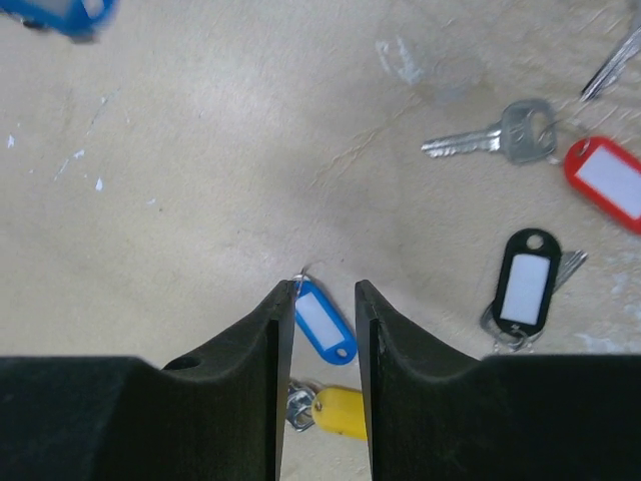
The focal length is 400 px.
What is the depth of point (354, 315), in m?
0.199
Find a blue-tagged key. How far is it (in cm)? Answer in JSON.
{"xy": [318, 320], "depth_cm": 20.1}
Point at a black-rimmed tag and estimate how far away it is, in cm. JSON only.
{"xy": [533, 251], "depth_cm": 16.7}
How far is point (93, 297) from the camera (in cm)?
24.8
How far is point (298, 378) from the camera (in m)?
0.215
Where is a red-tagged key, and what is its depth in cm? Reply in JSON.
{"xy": [602, 169], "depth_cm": 15.1}
